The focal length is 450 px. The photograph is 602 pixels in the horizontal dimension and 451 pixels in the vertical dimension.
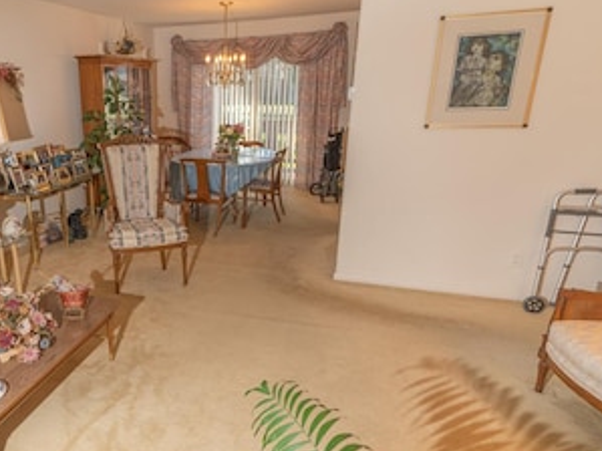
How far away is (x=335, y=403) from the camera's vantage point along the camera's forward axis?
251 cm

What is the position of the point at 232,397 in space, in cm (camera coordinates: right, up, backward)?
(-40, -94, -241)

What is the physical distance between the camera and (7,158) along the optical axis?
148 inches

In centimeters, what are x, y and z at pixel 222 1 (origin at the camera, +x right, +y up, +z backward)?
(-95, 248, -506)

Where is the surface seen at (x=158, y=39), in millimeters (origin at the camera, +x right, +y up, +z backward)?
(-2343, 2964, -6959)

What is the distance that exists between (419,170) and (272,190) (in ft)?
7.33

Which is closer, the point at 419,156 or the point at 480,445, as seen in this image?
the point at 480,445

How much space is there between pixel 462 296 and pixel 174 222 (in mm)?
2348

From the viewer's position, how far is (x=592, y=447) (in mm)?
2475

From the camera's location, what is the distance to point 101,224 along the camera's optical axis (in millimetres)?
5208

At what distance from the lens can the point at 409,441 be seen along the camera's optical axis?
2.31 m

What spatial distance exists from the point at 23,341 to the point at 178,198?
3.43 m

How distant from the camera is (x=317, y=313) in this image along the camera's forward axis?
349cm

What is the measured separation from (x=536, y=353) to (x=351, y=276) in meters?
1.34

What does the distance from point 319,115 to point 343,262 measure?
3555 mm

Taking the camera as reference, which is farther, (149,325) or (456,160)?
(456,160)

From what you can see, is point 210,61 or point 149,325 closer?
point 149,325

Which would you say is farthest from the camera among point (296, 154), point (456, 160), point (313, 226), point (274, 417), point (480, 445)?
point (296, 154)

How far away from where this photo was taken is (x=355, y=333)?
3266mm

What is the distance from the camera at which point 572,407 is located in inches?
109

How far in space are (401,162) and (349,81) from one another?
354 centimetres

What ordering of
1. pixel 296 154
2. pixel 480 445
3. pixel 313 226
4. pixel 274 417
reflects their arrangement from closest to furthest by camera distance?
1. pixel 274 417
2. pixel 480 445
3. pixel 313 226
4. pixel 296 154

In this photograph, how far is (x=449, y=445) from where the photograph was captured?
2.34 m
